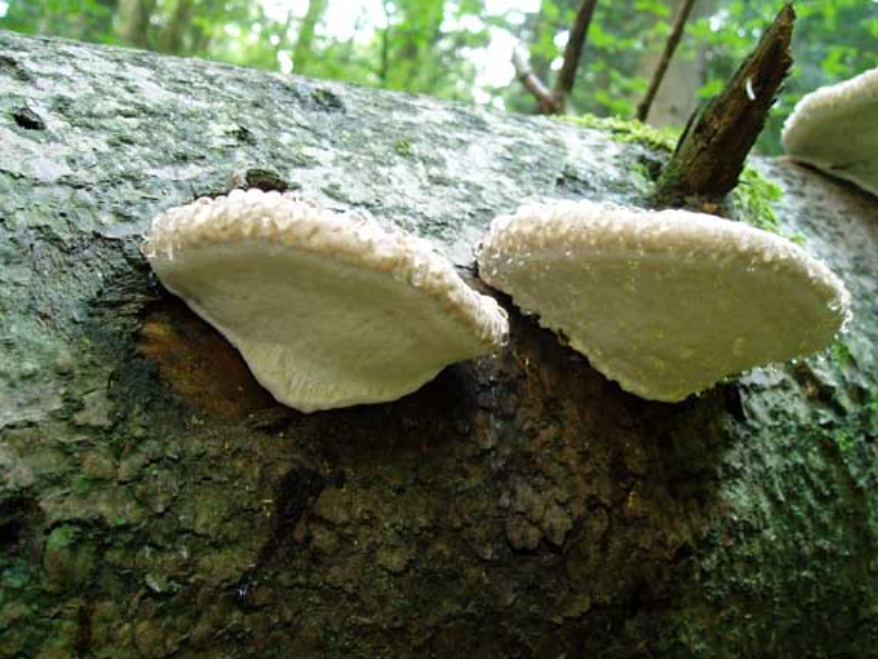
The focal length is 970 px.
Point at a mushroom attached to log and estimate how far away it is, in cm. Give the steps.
Location: (664, 291)
Opposite edges: (479, 257), (843, 322)
Span in pixels = sqrt((843 - 479)^2 + (322 - 257)^2) = 370 px
True span ≈ 14.0 cm
Distance from the camera = focal length * true span / span in pixels = 970 * 14.0 / 370 = 36.7 cm
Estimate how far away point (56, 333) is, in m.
0.329
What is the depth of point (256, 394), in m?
0.351
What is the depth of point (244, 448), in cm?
33.8
